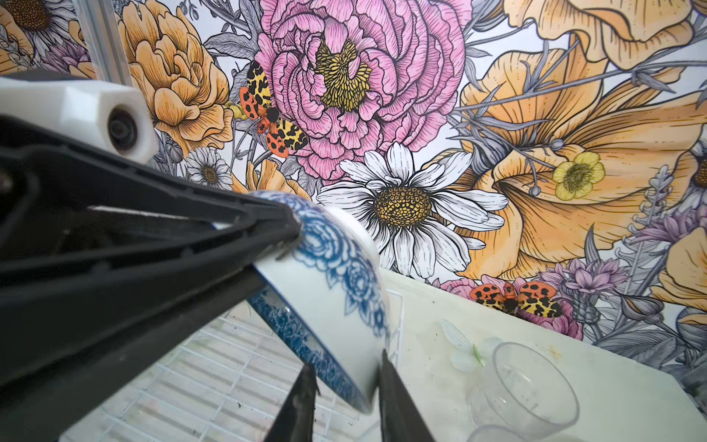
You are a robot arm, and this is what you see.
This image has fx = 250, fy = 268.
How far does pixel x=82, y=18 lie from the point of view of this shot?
Approximately 0.455 meters.
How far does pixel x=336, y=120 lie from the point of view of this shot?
Approximately 0.432 meters.
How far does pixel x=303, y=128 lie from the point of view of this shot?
Approximately 0.458 meters.
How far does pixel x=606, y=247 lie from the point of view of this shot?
Approximately 0.383 meters.
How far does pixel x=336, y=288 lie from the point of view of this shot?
Approximately 0.081 meters.
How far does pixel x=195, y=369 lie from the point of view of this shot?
Approximately 0.302 meters.
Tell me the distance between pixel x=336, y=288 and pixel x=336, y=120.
Somewhere around 0.406 meters.
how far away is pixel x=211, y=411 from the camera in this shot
Roughly 0.272 meters.
